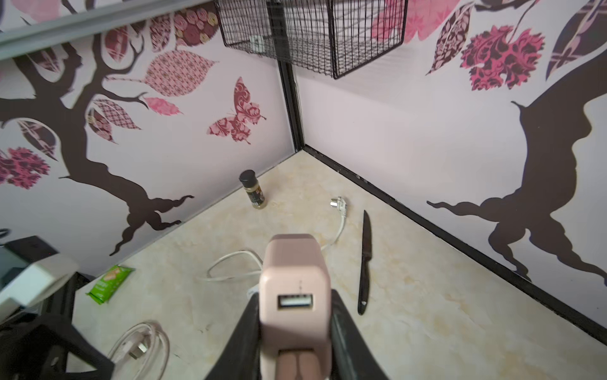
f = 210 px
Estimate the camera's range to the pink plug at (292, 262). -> Its depth is about 7.9 cm.
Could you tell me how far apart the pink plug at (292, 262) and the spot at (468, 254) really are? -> It comes to 50.0 cm.
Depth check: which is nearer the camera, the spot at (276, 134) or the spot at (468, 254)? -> The spot at (468, 254), I think.
